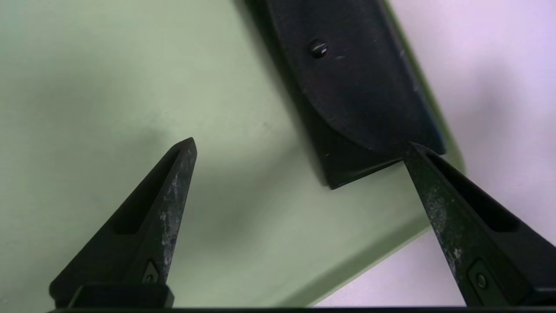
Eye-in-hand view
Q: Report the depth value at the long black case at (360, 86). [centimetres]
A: Depth: 15.6 cm.
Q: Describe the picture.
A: A dark case-like object with a small round stud lies on a pale green surface, with two black gripper fingers at the lower edges.
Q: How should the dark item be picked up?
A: Grip it gently across its narrow sides.
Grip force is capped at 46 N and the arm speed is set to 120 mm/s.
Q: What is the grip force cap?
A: The grip force is capped at 46 N.
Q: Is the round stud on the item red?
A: No, the round stud is black.
